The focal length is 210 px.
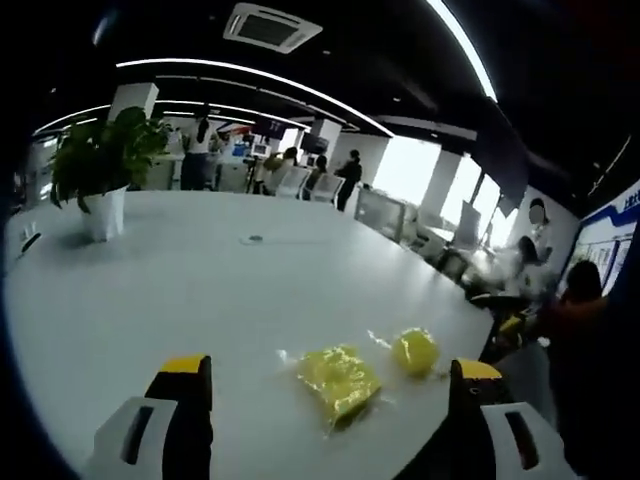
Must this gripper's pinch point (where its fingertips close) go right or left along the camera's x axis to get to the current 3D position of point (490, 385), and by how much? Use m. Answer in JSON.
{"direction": "right", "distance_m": 0.079}

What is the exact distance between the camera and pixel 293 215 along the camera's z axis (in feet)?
2.797

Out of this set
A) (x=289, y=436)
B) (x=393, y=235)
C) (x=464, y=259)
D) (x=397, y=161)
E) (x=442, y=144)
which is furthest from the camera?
(x=397, y=161)

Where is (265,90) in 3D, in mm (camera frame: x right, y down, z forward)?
(-1597, -4088, 3754)

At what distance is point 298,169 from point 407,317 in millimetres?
2492

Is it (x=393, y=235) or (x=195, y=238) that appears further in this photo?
(x=393, y=235)

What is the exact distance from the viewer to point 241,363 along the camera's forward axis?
23.3 centimetres

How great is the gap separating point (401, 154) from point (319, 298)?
530.8 centimetres

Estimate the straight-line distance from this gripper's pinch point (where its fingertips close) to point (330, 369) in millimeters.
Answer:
140

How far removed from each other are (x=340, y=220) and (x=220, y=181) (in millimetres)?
2459

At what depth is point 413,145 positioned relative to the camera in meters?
4.391

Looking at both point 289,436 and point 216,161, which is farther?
point 216,161

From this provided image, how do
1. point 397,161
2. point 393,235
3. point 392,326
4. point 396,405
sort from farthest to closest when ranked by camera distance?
point 397,161, point 393,235, point 392,326, point 396,405

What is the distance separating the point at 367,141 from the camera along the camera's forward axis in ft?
17.296

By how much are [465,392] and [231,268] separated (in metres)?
0.430

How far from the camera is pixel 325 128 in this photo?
5.250 metres

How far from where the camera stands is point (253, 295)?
35.9 centimetres

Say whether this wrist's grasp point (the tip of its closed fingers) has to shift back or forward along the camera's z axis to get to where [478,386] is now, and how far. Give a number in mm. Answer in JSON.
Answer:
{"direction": "back", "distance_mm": 57}

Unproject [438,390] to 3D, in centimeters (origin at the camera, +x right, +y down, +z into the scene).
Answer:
(18.5, 22.8, 27.8)

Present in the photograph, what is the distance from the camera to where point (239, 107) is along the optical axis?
14.895ft

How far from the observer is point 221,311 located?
0.297 m

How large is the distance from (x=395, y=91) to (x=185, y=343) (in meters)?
4.122

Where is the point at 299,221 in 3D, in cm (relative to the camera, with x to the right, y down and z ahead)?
(-12.2, -14.3, 80.8)

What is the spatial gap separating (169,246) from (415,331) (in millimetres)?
543

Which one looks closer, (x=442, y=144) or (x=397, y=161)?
(x=442, y=144)

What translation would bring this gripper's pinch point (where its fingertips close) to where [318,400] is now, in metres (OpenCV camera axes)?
(-0.013, 0.128, 0.099)

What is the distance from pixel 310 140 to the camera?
3211 mm
